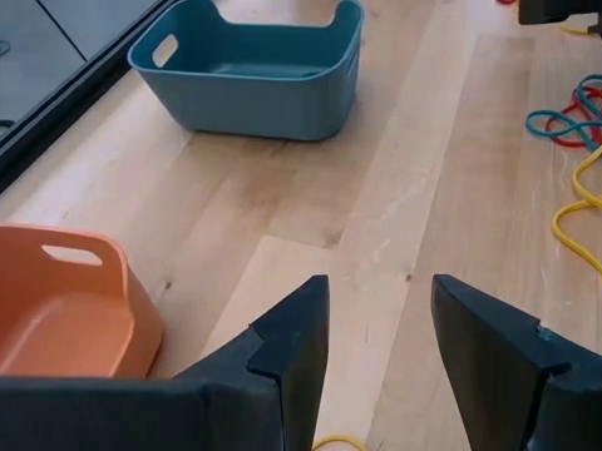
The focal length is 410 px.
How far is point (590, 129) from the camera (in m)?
0.28
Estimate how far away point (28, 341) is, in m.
0.22
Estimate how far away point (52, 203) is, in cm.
28.3
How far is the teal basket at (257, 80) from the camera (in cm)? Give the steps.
True size ≈ 14.5 cm
Opposite edges: (137, 70), (358, 70)
Size in pixels = 358 − 137 = 221 px
Depth = focal length × true size ÷ size in pixels = 410 × 14.5 ÷ 221 = 26.9 cm
